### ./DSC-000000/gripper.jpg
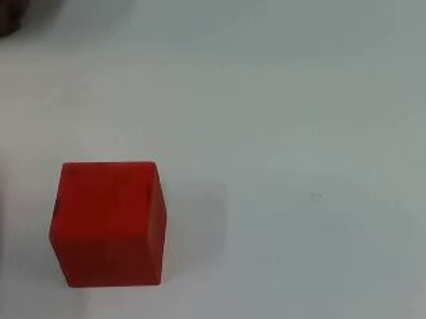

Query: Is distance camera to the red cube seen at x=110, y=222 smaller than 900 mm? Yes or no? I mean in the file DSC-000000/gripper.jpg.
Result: yes
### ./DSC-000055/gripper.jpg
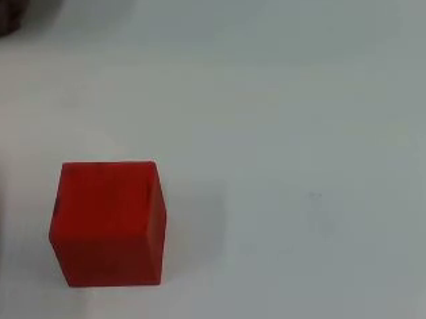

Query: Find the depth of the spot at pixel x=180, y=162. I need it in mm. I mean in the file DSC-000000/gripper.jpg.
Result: 506 mm
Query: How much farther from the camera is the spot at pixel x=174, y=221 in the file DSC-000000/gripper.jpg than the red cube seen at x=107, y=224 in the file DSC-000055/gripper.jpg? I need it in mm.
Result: 63 mm
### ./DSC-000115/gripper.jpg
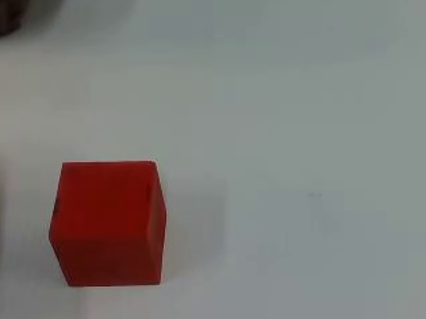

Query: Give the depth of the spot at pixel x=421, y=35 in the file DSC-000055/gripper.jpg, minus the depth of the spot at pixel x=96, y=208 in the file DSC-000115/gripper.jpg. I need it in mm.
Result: 142 mm
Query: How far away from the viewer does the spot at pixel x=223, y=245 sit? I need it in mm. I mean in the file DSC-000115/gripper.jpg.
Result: 462 mm
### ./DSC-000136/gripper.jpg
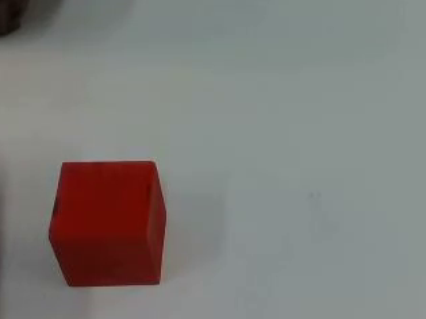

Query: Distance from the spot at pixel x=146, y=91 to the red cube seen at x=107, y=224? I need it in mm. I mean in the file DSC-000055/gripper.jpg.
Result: 156 mm
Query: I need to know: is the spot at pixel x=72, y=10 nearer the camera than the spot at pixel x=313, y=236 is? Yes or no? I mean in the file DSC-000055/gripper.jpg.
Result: no
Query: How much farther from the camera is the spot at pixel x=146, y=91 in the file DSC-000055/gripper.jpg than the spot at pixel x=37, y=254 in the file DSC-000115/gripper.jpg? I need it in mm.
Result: 78 mm
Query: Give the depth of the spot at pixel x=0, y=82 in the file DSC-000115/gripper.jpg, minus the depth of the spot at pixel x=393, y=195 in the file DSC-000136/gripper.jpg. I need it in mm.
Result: 94 mm
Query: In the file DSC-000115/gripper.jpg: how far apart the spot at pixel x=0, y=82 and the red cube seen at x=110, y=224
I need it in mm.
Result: 194 mm
